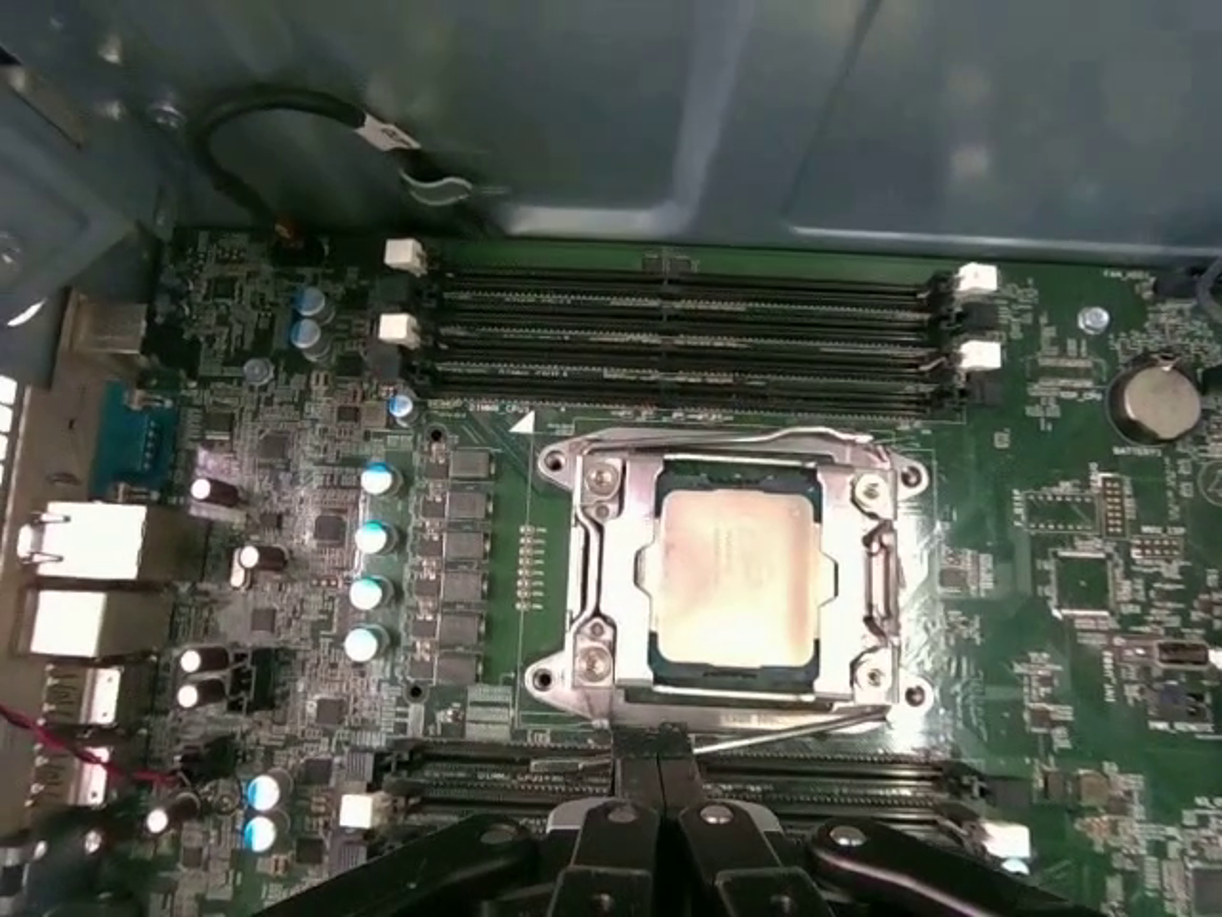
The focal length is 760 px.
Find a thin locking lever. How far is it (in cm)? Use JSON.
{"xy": [818, 728], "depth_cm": 18.8}
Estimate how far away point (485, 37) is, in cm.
14.1
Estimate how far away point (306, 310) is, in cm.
19.8
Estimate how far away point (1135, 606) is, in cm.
19.5
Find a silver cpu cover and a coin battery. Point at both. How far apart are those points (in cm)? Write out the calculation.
Silver cpu cover: pixel (596, 575), depth ≈ 19.0 cm
Coin battery: pixel (1156, 400), depth ≈ 19.9 cm
Difference in the image plane ≈ 15.5 cm
Depth difference = 19.9 − 19.0 = 0.9 cm
Total distance = √(difference in the image plane² + depth difference²) = √(15.5² + 0.9²) = 15.5 cm
